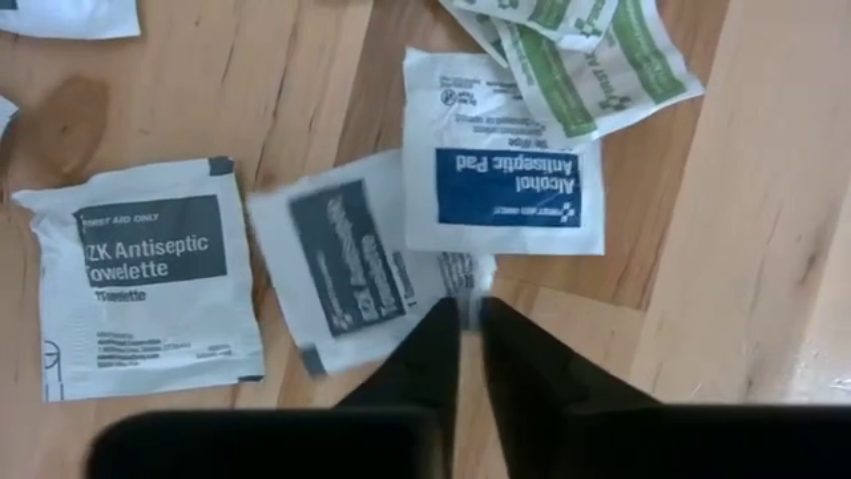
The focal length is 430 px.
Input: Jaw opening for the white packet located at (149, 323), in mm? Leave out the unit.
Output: 53
